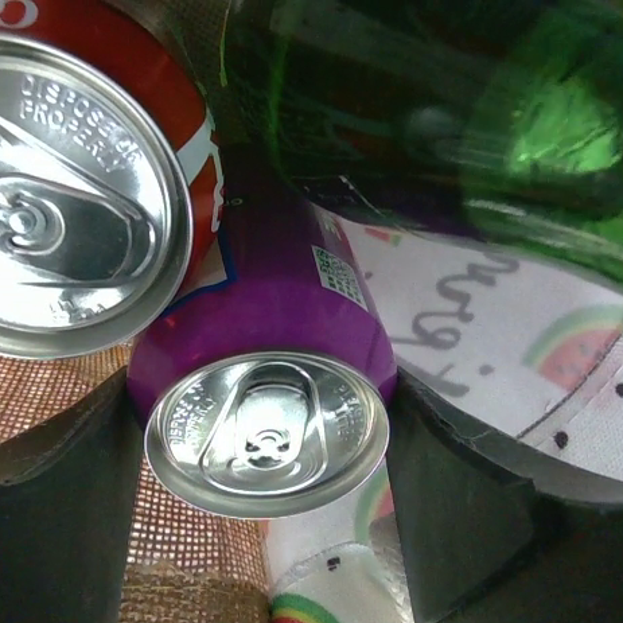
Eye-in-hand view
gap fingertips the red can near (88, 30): 0.099 metres
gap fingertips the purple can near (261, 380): 0.041 metres
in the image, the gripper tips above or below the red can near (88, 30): below
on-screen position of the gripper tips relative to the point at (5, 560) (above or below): above
